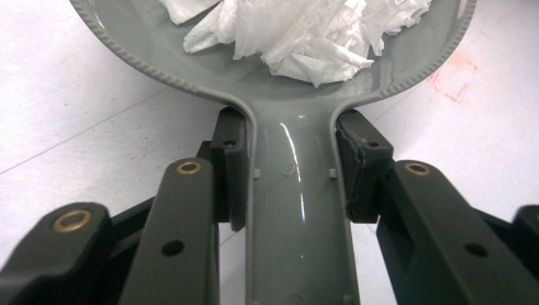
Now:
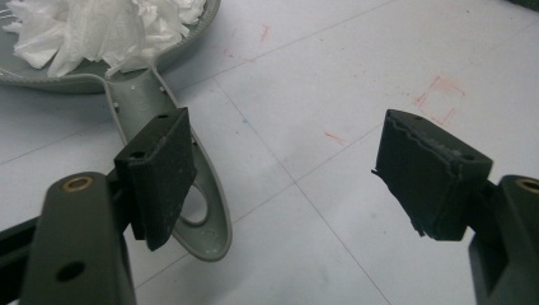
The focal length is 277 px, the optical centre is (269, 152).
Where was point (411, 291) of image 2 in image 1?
hidden
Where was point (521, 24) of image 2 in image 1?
out of view
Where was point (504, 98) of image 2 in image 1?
[513, 71]
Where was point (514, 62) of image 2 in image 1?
[523, 33]
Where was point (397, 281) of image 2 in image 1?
hidden
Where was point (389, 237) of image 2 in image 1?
hidden
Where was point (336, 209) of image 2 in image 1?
hidden
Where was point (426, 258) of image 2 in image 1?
hidden
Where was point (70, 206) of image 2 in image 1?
on the gripper
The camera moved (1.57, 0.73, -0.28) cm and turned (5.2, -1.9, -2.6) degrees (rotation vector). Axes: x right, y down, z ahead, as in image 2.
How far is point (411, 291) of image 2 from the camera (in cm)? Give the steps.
Match in image 1: hidden, so can't triangulate
Depth by eye ≈ 13.7 cm
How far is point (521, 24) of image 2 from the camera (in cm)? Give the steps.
Match in image 1: out of view, so can't triangulate
Depth by eye ≈ 26.2 cm
